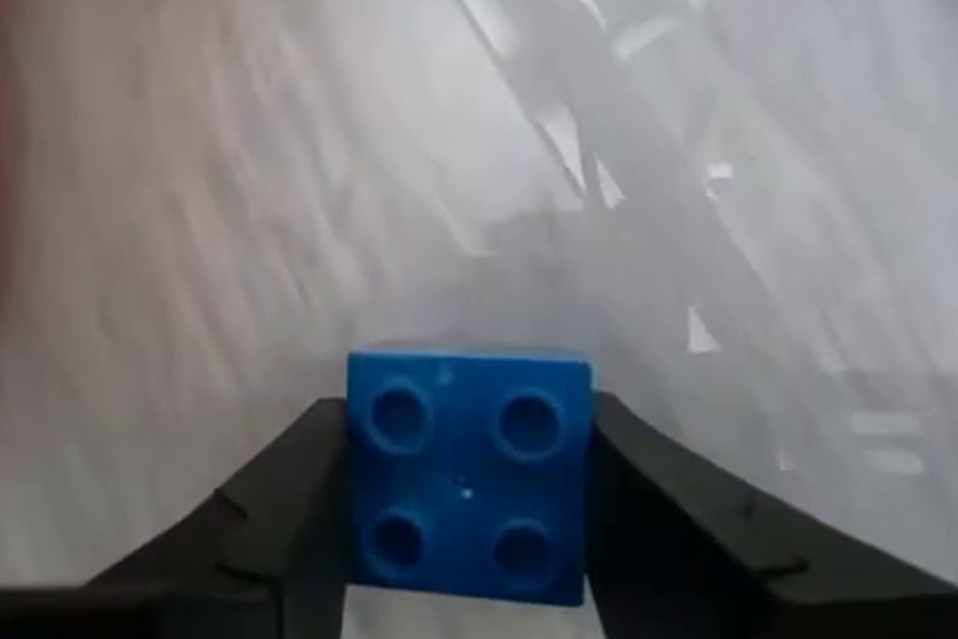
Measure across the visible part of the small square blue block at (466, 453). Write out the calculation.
Actual size: about 3.0 cm
Opposite edges: (461, 595), (471, 353)
Size in pixels = sqrt((471 - 461)^2 + (595 - 353)^2) = 242 px
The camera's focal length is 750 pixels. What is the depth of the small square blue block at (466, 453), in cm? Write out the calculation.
Depth = focal length * actual size / size in pixels = 750 * 3.0 / 242 = 9.3 cm
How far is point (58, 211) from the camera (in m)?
0.126
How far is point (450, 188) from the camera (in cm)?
11.1
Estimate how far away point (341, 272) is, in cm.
11.5
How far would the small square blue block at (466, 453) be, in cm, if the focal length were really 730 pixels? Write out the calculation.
Depth = focal length * actual size / size in pixels = 730 * 3.0 / 242 = 9.0 cm
